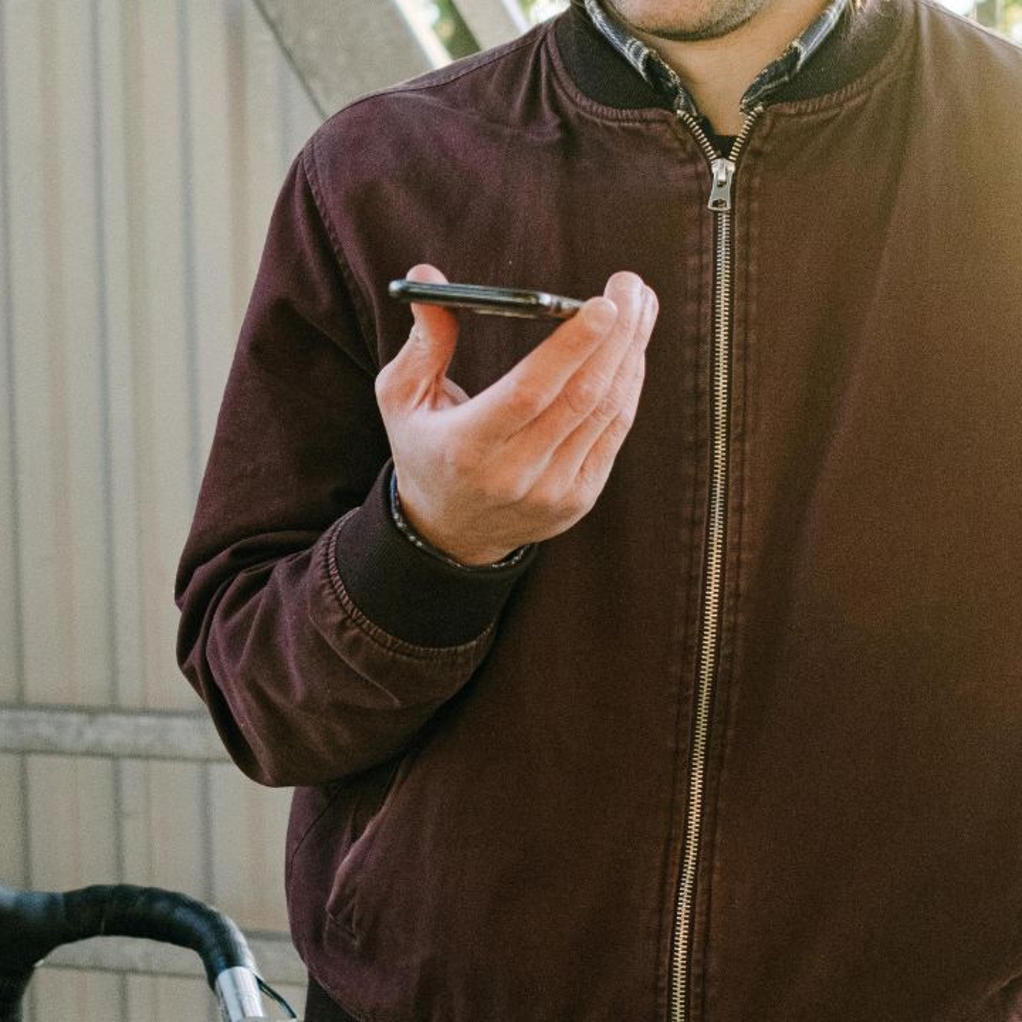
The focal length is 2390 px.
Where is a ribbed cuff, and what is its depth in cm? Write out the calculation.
Pixel: (418, 579)
Edges: (337, 535), (493, 621)
Span in the image = √((493 − 337)² + (621 − 535)²) = 178 px
Physical span ≈ 10.1 cm
Depth = focal length × physical span / span in the image = 2390 × 10.1 / 178 = 135.6 cm
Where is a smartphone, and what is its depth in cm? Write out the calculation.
Pixel: (486, 298)
Edges: (386, 288), (579, 308)
Span in the image = √((579 − 386)² + (308 − 288)²) = 194 px
Physical span ≈ 9.9 cm
Depth = focal length × physical span / span in the image = 2390 × 9.9 / 194 = 122.0 cm
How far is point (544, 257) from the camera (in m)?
1.48
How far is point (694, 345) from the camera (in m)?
1.45
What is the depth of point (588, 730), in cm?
145.8
